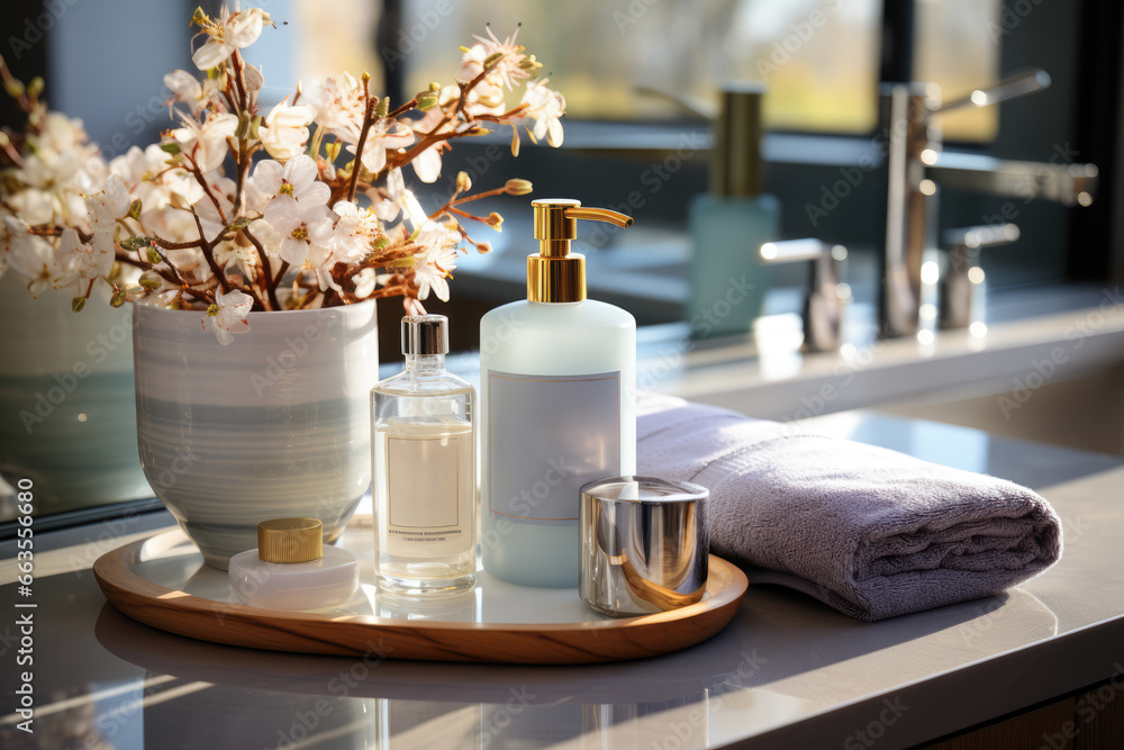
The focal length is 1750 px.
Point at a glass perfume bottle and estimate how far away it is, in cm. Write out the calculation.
Location: (425, 468)
Endpoints: (423, 315), (425, 594)
Span in pixels = √((425 - 423)² + (594 - 315)²) = 279 px
Actual span ≈ 13.9 cm
Distance = focal length × actual span / span in pixels = 1750 × 13.9 / 279 = 87.2 cm
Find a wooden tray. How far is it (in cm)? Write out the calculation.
Location: (404, 627)
Endpoints: (98, 583), (714, 632)
Span in pixels = √((714 - 98)² + (632 - 583)²) = 618 px
Actual span ≈ 29.8 cm
Distance = focal length × actual span / span in pixels = 1750 × 29.8 / 618 = 84.4 cm
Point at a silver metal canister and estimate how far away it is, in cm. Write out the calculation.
Location: (642, 545)
Endpoints: (626, 616), (656, 478)
Span in pixels = √((656 - 626)² + (616 - 478)²) = 141 px
Actual span ≈ 6.8 cm
Distance = focal length × actual span / span in pixels = 1750 × 6.8 / 141 = 84.4 cm
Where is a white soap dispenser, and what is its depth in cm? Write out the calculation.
Location: (553, 405)
Endpoints: (529, 584), (577, 202)
Span in pixels = √((577 - 529)² + (584 - 202)²) = 385 px
Actual span ≈ 19.2 cm
Distance = focal length × actual span / span in pixels = 1750 × 19.2 / 385 = 87.3 cm
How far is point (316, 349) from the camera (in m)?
0.883
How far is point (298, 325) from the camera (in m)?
0.877
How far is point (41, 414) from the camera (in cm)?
104.9
